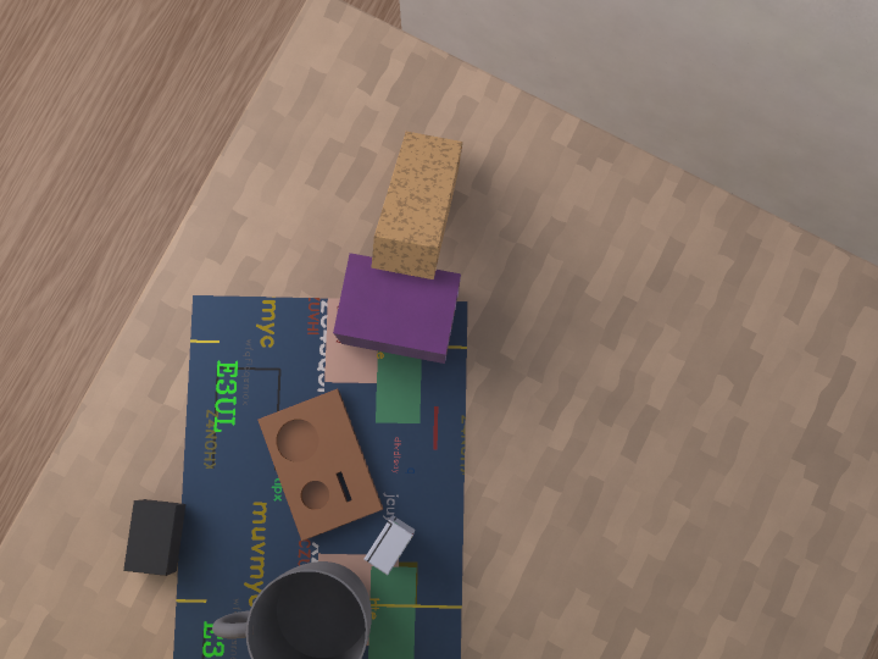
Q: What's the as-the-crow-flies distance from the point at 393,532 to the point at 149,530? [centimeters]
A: 18.2
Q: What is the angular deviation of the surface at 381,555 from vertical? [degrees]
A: 90
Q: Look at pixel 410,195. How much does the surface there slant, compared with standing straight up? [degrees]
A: 53
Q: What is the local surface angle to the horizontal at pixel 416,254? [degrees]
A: 53
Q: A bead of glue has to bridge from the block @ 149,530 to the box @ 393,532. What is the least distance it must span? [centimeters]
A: 14.3
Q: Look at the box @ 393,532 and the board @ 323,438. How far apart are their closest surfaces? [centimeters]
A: 0.9
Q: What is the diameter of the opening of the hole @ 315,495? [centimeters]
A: 2.2
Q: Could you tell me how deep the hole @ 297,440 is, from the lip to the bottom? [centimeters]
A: 0.6
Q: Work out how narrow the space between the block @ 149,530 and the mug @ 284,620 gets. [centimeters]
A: 5.4
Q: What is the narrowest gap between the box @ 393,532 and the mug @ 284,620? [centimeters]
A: 1.5
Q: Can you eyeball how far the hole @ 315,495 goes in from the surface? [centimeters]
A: 0.9
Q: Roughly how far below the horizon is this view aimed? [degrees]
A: 83
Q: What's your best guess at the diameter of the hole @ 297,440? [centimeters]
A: 3.2
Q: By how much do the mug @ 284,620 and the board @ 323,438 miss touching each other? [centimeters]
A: 1.7
